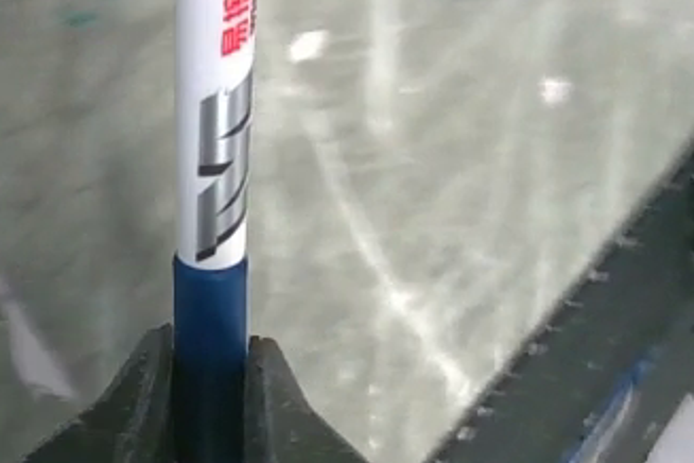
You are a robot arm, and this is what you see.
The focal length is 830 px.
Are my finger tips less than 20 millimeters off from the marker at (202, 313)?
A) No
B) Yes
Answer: A)
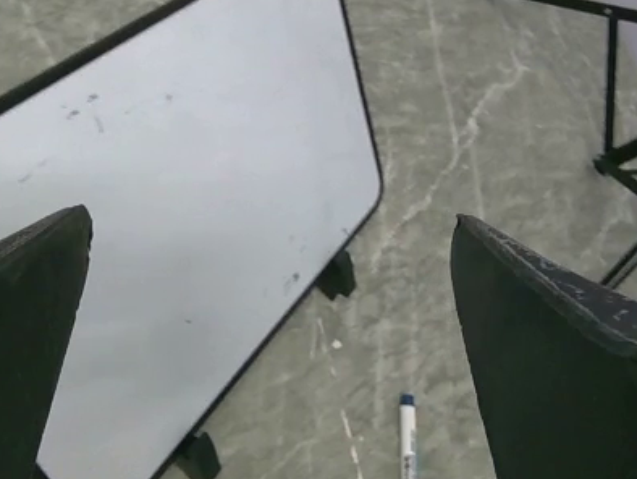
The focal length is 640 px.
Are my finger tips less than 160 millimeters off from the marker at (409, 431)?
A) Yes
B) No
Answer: B)
